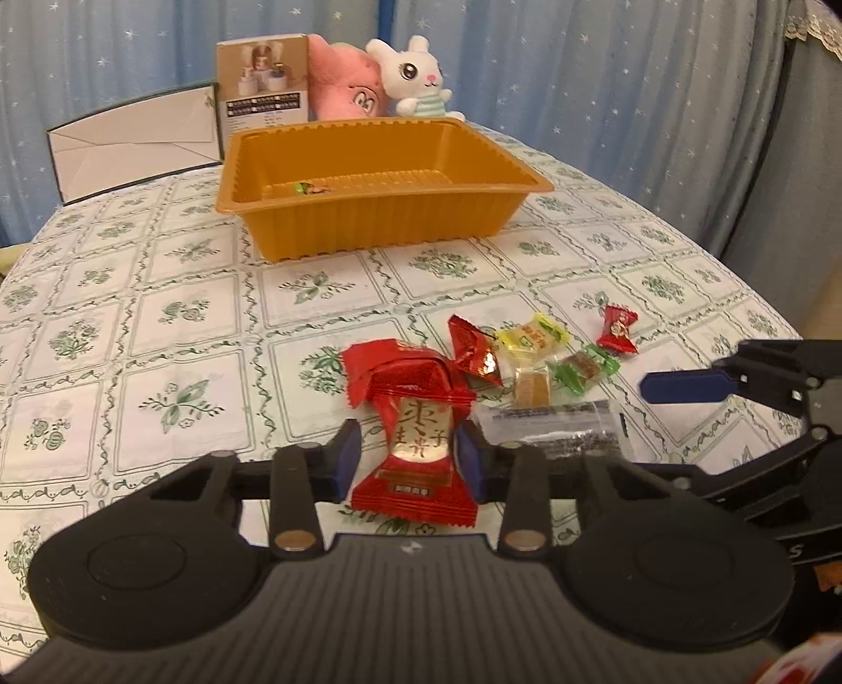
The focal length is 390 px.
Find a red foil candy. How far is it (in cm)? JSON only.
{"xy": [472, 352], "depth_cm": 21.7}
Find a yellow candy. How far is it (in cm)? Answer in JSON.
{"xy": [532, 337], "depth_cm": 23.9}
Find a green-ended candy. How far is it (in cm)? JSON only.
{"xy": [581, 369], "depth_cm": 21.7}
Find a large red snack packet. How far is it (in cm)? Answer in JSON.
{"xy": [416, 421], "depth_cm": 16.6}
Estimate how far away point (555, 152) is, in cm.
90.6
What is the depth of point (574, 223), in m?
0.41
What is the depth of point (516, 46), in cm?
71.6
